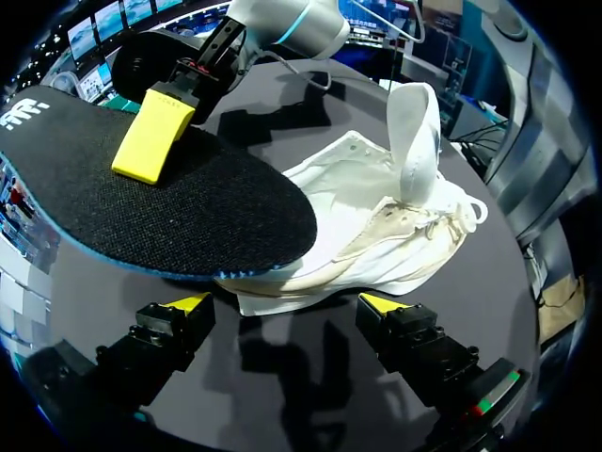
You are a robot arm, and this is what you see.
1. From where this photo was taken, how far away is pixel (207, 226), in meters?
0.070
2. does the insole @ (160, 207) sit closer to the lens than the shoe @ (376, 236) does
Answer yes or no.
Yes
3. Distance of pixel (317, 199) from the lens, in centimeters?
16.2
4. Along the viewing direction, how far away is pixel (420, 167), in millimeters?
75
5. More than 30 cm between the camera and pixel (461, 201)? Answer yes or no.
No
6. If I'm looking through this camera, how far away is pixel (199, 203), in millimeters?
73
